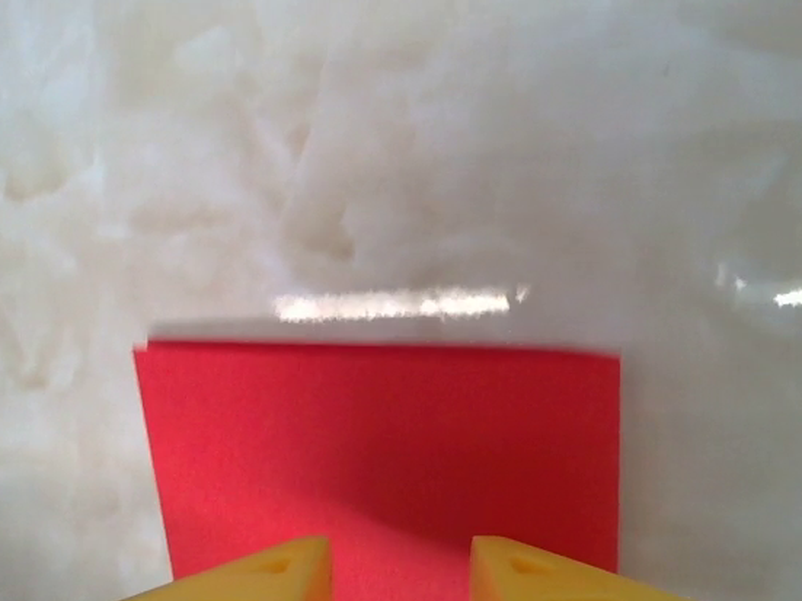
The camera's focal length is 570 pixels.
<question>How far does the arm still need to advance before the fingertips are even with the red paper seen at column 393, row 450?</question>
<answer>1.7 centimeters</answer>
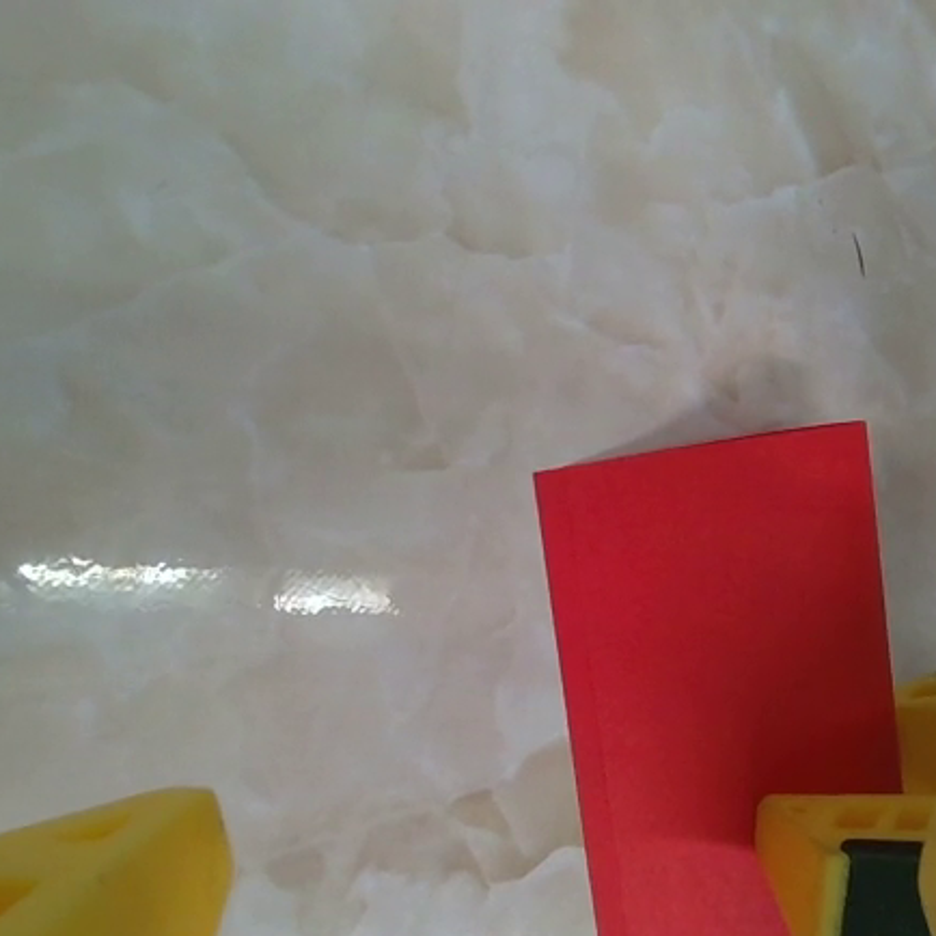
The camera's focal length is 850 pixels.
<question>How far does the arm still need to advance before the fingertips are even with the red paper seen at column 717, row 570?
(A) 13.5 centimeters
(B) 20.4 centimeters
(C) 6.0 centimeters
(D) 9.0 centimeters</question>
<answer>D</answer>
